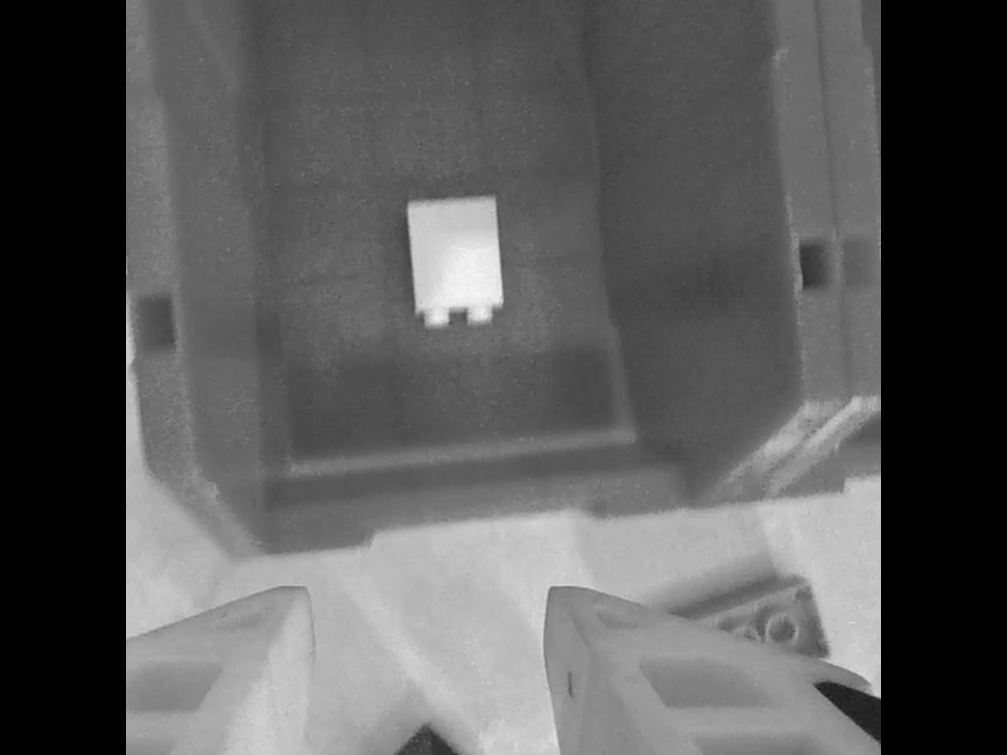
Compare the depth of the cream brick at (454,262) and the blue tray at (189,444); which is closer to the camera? Of the cream brick at (454,262) and the blue tray at (189,444), the lower depth value goes to the blue tray.
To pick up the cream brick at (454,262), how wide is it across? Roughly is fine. Width-wise, the cream brick at (454,262) comes in at 32 mm.
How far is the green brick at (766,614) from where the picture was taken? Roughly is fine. The distance from the camera to the green brick at (766,614) is 244 mm.
